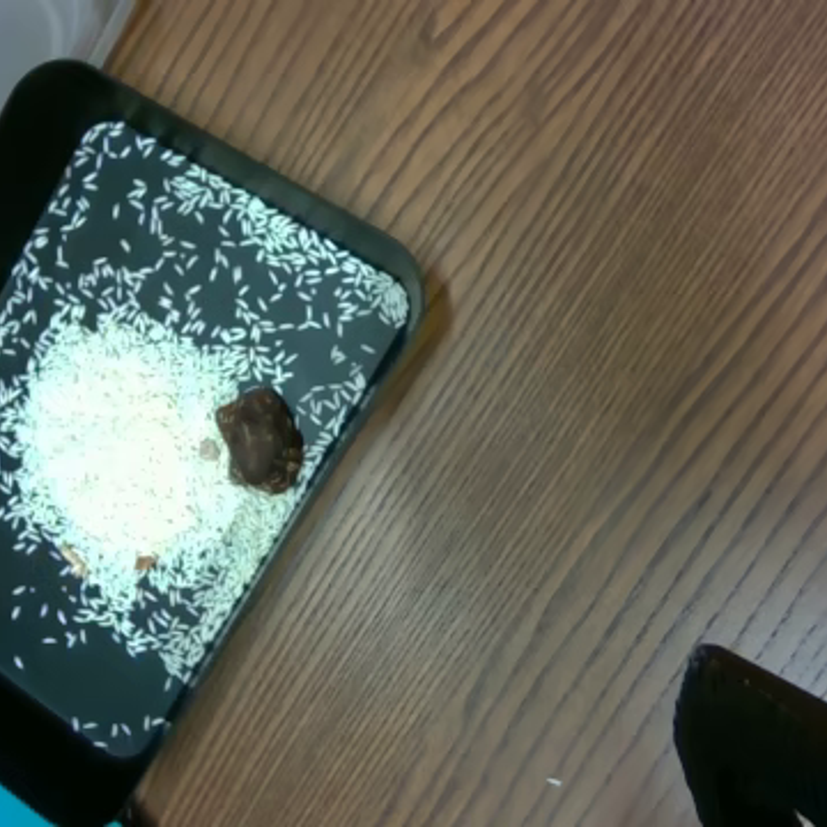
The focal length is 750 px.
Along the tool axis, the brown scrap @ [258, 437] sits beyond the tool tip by 199 millimetres.
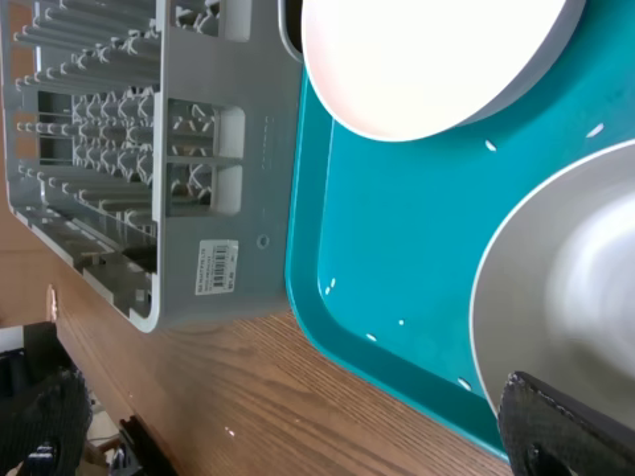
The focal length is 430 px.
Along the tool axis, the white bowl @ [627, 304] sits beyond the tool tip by 61 millimetres.
